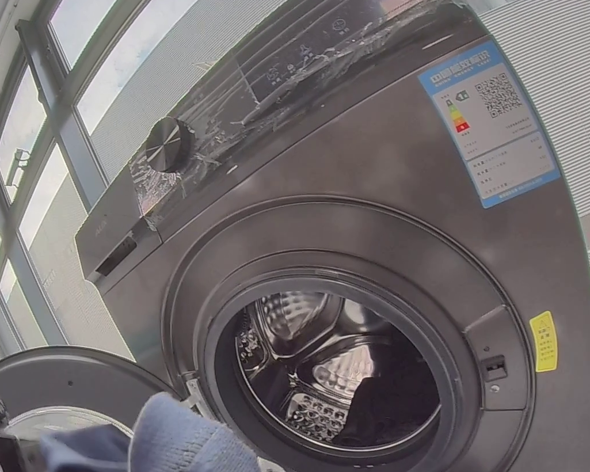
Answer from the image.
the spot at pixel (330, 202) or the spot at pixel (96, 59) in front	spot at pixel (330, 202)
distance from camera to the spot at pixel (488, 137) (metres)	0.205
nearer of the spot at pixel (17, 255) and the spot at pixel (116, 247)	spot at pixel (116, 247)
farther object (the spot at pixel (311, 189) | the spot at pixel (137, 161))	spot at pixel (137, 161)
